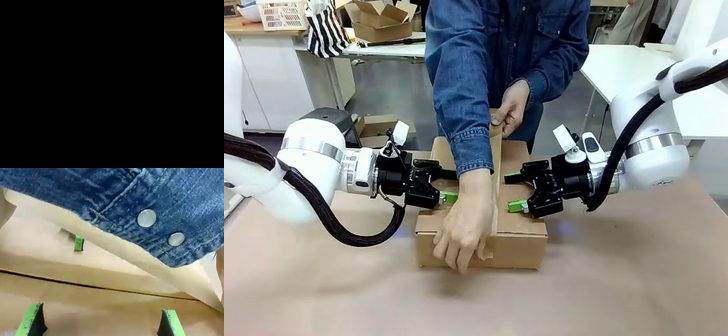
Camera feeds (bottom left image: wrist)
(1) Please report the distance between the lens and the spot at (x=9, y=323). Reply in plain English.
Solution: The camera sees the spot at (x=9, y=323) at a depth of 0.14 metres.
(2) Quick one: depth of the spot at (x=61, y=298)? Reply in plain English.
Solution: Along the camera's viewing axis, the spot at (x=61, y=298) is 0.17 metres out.
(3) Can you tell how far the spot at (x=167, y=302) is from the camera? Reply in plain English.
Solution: In this image, the depth of the spot at (x=167, y=302) is roughly 0.20 metres.
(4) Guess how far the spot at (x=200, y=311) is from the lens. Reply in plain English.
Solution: The spot at (x=200, y=311) appears at a camera distance of 0.19 metres.
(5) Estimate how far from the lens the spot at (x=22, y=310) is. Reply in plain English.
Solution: The distance between the lens and the spot at (x=22, y=310) is 0.15 metres.
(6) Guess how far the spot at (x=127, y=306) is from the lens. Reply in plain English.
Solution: Judging by eye, the spot at (x=127, y=306) is 0.18 metres from the camera.
